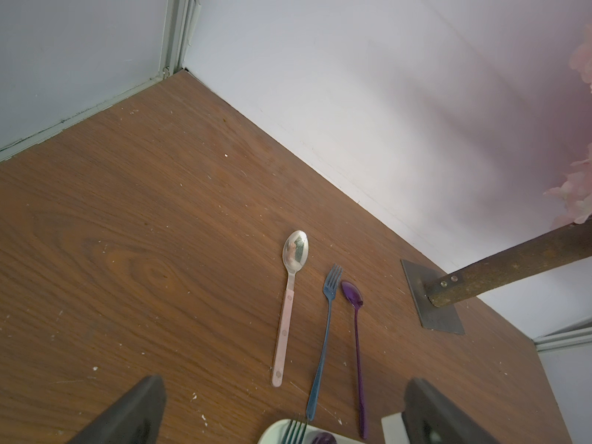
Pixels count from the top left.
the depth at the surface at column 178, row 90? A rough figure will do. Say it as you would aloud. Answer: fifty centimetres
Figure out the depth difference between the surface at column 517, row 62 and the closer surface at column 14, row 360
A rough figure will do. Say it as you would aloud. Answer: twenty-six centimetres
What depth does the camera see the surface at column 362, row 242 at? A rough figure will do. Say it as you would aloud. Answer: fifty-seven centimetres
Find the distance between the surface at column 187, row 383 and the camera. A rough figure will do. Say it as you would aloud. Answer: twenty-four centimetres
